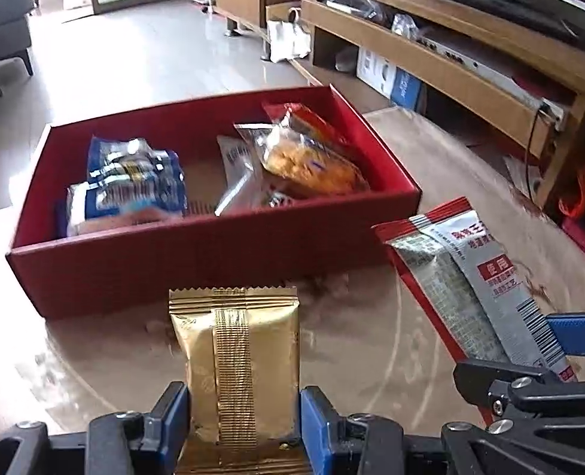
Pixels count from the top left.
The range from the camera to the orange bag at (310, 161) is 326 millimetres.
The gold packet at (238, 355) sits 146 millimetres from the camera.
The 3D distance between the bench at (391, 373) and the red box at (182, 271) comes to 151 millimetres.
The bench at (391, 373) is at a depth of 269 millimetres.
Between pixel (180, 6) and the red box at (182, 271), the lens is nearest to the red box at (182, 271).
